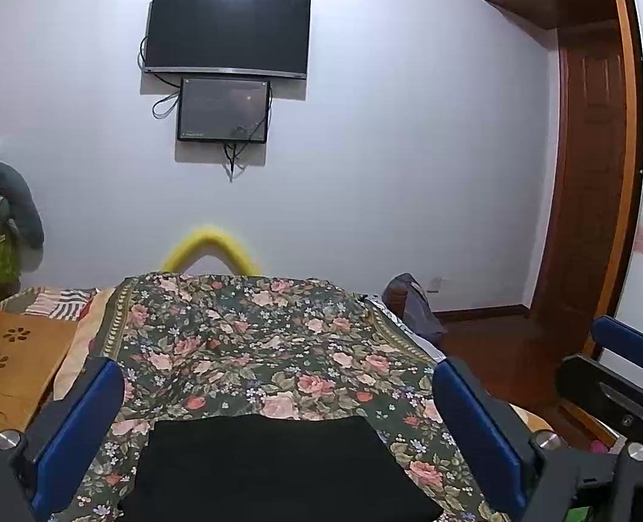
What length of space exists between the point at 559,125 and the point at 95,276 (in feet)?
9.582

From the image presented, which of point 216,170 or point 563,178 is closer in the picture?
point 216,170

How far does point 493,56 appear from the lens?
6.040ft

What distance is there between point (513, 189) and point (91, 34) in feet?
8.256

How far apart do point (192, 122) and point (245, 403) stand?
1317mm

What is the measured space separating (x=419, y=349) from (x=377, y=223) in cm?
118.7

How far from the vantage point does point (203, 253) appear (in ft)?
5.558

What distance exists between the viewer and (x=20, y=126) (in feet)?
4.128

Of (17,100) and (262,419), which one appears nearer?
(262,419)

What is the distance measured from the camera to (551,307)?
7.065ft

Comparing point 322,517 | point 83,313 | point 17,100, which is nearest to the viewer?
point 322,517

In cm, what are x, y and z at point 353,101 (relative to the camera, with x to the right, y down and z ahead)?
(16.7, -77.4, 169.9)

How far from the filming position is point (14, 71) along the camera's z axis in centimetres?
116.4

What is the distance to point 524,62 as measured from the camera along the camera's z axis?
191.1 centimetres

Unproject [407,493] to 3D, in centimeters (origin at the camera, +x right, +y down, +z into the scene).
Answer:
(10.1, 25.4, 34.4)

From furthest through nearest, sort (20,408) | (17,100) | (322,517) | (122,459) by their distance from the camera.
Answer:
(17,100)
(20,408)
(122,459)
(322,517)

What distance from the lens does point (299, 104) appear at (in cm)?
163.2

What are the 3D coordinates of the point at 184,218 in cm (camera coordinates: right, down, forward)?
(-63.1, -19.9, 163.6)

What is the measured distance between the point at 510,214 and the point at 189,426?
2291mm

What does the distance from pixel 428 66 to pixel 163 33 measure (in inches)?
52.76

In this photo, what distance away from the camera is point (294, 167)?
1.716 metres

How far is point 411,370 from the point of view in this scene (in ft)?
2.175

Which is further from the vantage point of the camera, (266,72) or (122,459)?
(266,72)
